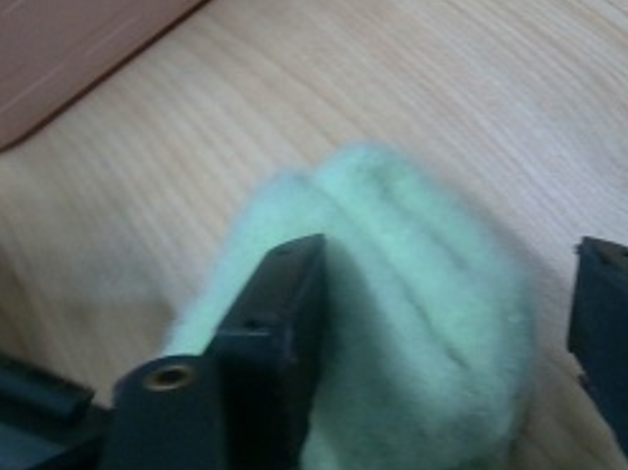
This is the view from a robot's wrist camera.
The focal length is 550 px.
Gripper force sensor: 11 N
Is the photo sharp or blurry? blurry
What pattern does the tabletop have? wood grain
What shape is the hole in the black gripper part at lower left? round
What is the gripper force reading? 11 N
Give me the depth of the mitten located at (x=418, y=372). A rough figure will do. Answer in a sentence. The distance between the lens and the mitten located at (x=418, y=372) is 8 centimetres.
